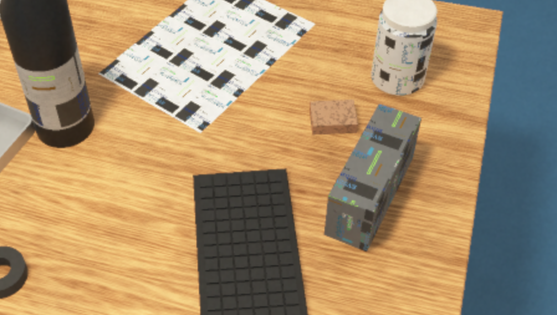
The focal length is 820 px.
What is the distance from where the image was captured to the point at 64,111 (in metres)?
1.118

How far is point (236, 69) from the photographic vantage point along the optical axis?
1282 mm

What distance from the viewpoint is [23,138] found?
1.166 m

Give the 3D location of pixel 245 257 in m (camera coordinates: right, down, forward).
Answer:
(-0.042, 0.126, 1.040)

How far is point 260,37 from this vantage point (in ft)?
4.360

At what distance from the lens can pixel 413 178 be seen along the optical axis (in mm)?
1149

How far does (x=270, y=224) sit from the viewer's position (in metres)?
1.073

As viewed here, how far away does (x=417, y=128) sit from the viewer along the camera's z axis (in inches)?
43.26

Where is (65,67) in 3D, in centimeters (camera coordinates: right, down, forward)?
(-28.3, -11.9, 106.8)

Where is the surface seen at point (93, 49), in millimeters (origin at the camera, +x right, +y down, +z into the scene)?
(-299, -176, 1308)

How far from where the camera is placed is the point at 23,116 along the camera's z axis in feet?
3.898

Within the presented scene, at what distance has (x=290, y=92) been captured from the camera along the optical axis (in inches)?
49.26
